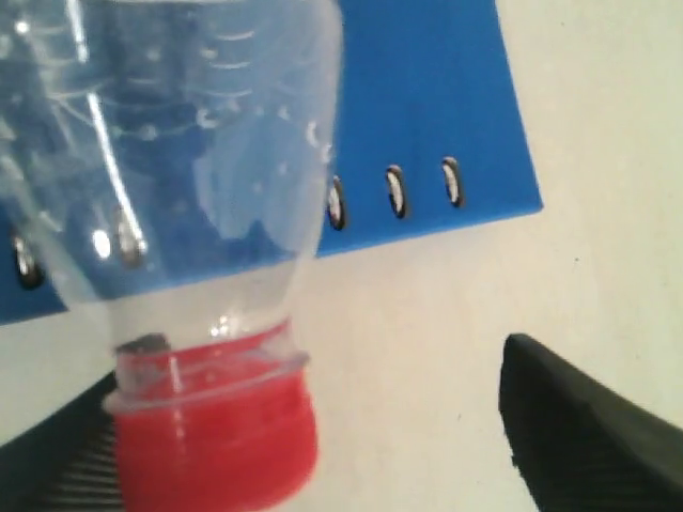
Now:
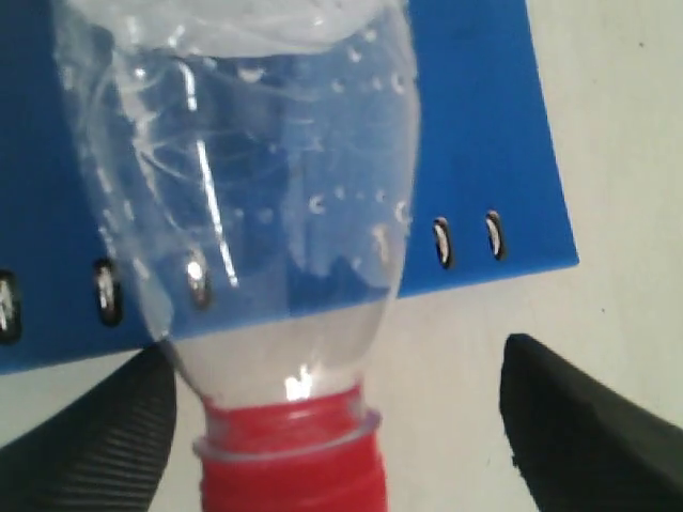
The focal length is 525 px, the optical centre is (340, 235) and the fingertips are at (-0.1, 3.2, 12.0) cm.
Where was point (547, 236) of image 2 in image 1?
[509, 181]
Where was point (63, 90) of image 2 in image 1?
out of view
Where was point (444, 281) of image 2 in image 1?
[398, 231]
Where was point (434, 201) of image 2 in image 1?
[384, 149]
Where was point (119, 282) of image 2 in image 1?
[35, 244]
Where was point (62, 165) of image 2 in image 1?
out of view
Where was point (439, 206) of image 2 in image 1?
[390, 154]
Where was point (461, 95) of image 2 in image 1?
[410, 36]
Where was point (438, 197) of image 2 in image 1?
[388, 145]
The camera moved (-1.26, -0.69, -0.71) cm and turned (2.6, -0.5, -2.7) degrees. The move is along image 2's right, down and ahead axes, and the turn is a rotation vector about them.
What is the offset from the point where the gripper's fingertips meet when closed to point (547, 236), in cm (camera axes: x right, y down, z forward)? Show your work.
Match in image 1: (509, 181)
Lens distortion: small
With the camera's turn undone = (509, 181) rotated by (-2.6, 0.5, 2.7) degrees = (515, 213)
Disparity in x = 515 - 547 = -32 px
Pixels from centre = 515 - 340 = 175 px
Depth = (focal length * move right - pixels from centre * move ahead) / disparity = (525 * (-1.26) - 175 * (-0.71)) / (-32) = (-661.5 - (-124.25)) / (-32) = -537.25 / (-32) = 16.8 cm
Right of the camera = (x - centre x) * depth / focal length = (547 - 340) * 16.8 / 525 = 6.6 cm
Down from the camera = (y - centre y) * depth / focal length = (236 - 235) * 16.8 / 525 = 0.0 cm
From the fingertips = (right, down, depth) - fingertips = (6.6, 0.0, 16.8) - (-0.1, 3.2, 12.0) = (6.7, -3.2, 4.8) cm
Between the fingers? no
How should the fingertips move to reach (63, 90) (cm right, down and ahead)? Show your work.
Match in image 1: out of view, so can't triangulate
Depth ~ 11.6 cm
Right of the camera = (x - centre x) * depth / focal length = (63 - 340) * 11.6 / 525 = -6.1 cm
Down from the camera = (y - centre y) * depth / focal length = (90 - 235) * 11.6 / 525 = -3.2 cm
From the fingertips = (right, down, depth) - fingertips = (-6.1, -3.2, 11.6) - (-0.1, 3.2, 12.0) = (-6.0, -6.4, -0.4) cm
Between the fingers? no
